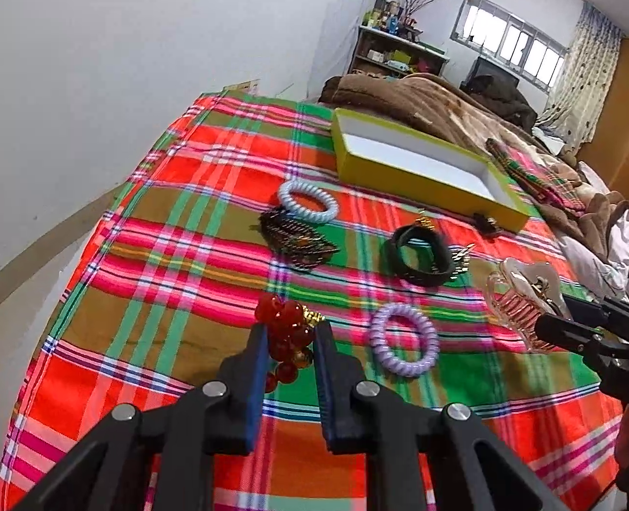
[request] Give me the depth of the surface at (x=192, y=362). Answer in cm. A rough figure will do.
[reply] Depth: 14 cm.
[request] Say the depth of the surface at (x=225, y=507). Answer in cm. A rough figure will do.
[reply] I'd estimate 10 cm.
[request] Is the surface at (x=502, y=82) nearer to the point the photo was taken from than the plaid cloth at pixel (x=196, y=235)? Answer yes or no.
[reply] no
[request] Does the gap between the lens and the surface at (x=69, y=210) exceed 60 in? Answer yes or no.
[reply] no
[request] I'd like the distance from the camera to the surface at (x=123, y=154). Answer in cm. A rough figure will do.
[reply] Looks like 75 cm.
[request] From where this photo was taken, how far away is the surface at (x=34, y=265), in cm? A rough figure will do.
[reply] Roughly 57 cm.
